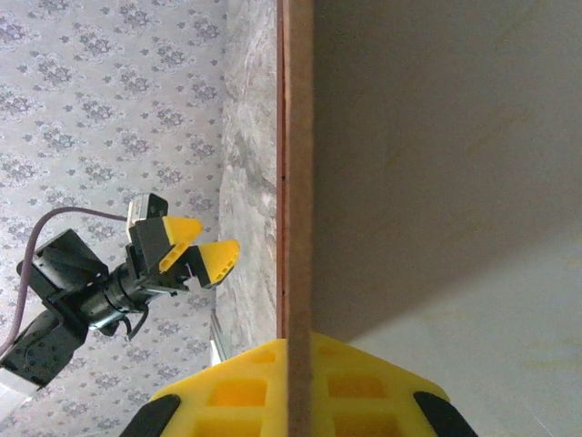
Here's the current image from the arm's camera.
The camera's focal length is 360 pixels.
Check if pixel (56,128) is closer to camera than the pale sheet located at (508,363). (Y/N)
N.

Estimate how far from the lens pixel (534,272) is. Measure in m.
Around 0.132 meters.

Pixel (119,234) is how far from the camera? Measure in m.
Around 0.715 meters.

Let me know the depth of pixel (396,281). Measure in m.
Around 0.208 meters.

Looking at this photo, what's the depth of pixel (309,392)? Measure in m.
Around 0.061 meters.

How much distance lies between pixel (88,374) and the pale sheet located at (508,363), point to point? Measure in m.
Around 0.864 meters.

